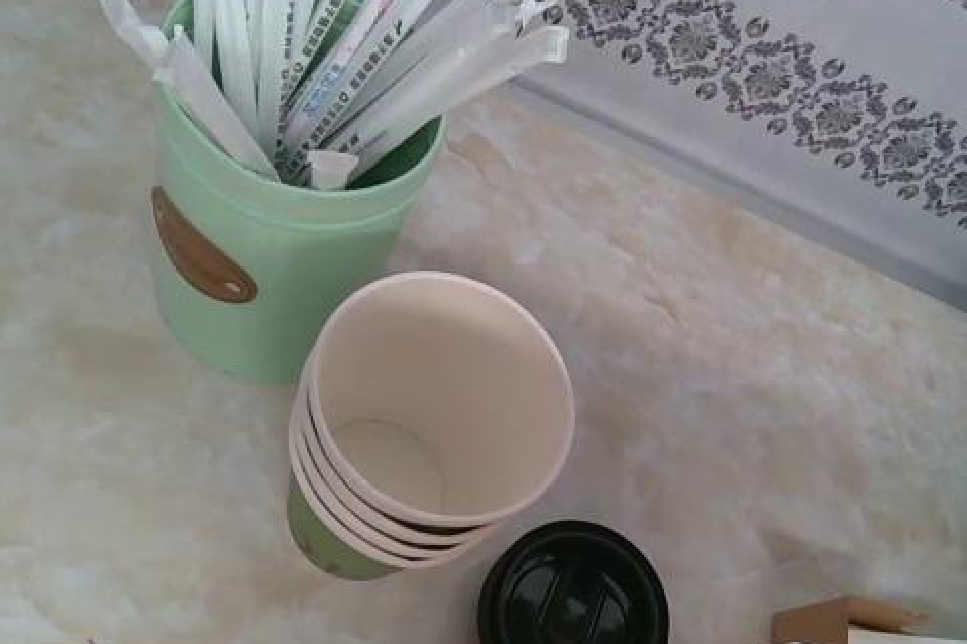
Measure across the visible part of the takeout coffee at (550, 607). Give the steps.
True span: about 9.3 cm
Edge pixels: (478, 622), (662, 586)
Span in the image = sqrt((662 - 478)^2 + (622 - 586)^2) = 187 px
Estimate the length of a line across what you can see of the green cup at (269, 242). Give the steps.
True span: about 9.8 cm
Edge pixels: (153, 232), (390, 254)
Span in the image = sqrt((390 - 153)^2 + (254 - 232)^2) = 238 px
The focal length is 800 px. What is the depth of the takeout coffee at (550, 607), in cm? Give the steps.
Distance = focal length * true span / span in the image = 800 * 9.3 / 187 = 39.8 cm
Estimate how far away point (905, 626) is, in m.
0.49
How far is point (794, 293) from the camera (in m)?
0.57
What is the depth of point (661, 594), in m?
0.39
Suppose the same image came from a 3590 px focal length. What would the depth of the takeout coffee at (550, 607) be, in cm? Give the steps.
Distance = focal length * true span / span in the image = 3590 * 9.3 / 187 = 178.5 cm
